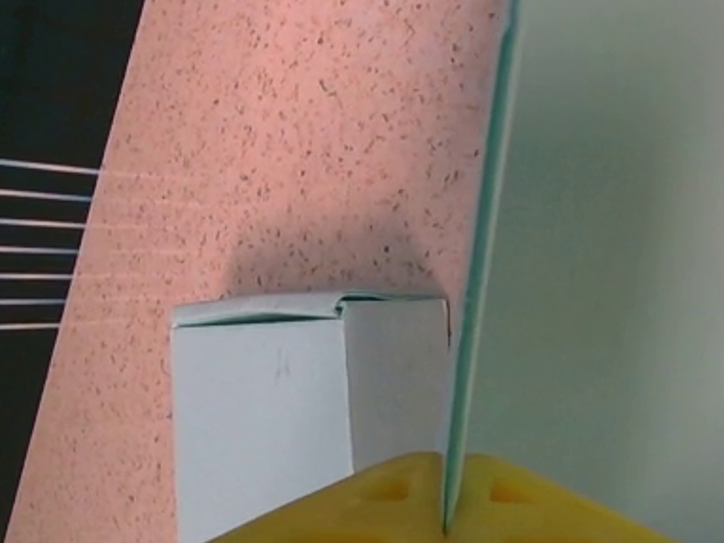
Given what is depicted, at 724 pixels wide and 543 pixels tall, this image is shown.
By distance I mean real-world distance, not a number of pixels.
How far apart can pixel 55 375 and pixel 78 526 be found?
9.6 centimetres

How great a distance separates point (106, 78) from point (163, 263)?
0.12m

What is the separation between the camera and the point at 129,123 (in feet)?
1.38

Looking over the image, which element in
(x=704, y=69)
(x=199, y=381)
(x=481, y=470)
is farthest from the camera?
(x=199, y=381)

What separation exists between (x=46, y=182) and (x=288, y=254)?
0.694 ft

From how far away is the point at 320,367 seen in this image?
0.699 ft

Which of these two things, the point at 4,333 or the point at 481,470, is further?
the point at 4,333

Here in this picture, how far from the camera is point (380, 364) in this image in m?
0.21

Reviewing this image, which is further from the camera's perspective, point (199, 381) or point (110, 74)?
point (110, 74)

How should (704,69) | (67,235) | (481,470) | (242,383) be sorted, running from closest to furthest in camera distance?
(481,470) < (704,69) < (242,383) < (67,235)

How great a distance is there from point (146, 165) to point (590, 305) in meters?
0.29

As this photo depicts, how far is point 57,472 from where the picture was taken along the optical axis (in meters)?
0.50

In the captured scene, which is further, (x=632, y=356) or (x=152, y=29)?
(x=152, y=29)

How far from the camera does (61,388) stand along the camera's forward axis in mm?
494

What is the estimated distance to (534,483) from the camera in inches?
3.20

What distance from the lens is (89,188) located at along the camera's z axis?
455 mm

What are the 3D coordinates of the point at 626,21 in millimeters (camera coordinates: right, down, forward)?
(63, -60, 168)

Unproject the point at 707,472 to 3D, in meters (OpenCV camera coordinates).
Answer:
(0.079, 0.046, 0.162)

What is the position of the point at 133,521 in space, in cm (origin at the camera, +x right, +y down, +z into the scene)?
(-11.9, 13.1, 40.9)

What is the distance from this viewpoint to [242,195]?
0.33 meters

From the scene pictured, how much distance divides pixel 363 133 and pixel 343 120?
13mm

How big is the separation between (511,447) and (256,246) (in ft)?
0.57

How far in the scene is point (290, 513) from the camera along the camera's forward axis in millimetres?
77
